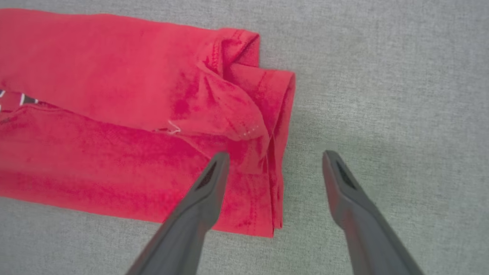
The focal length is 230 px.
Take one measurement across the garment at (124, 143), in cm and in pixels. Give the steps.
Real size ≈ 15.0 cm
Opposite edges: (116, 215), (138, 19)
Size in pixels = √((138 - 116)² + (215 - 19)²) = 197 px
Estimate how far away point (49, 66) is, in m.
0.167
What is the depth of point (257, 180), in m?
0.154
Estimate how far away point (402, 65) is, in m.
0.171
